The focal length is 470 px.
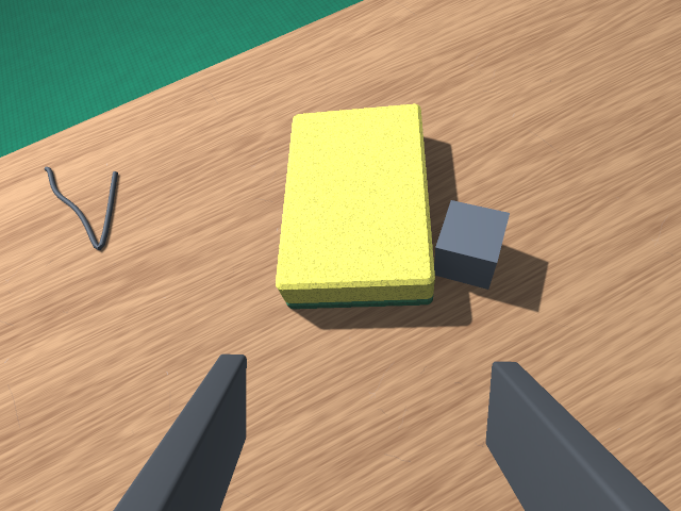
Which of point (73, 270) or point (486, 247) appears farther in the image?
point (73, 270)

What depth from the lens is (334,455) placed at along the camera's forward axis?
0.652 feet

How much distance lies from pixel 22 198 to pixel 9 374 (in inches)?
4.72

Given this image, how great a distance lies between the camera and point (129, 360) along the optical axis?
9.20 inches

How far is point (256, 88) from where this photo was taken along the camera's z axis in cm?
32.2

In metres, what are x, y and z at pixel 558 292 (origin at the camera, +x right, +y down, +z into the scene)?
(0.103, 0.017, 0.221)

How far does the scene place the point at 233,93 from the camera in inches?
12.71

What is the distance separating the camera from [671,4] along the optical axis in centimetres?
30.6

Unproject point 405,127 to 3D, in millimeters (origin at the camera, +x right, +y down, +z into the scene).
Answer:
(35, -69, 251)

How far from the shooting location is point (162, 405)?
22.0cm

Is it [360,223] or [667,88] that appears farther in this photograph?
[667,88]

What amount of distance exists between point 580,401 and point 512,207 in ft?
0.332

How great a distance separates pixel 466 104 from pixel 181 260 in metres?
0.193

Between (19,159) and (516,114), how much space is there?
32.7 cm

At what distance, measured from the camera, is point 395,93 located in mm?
301

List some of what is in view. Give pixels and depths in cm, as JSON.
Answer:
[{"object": "sponge", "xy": [356, 211], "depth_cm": 22.8}, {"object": "cube", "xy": [469, 244], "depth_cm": 20.9}]

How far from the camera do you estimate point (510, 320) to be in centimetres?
21.7

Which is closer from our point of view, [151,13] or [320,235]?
[320,235]
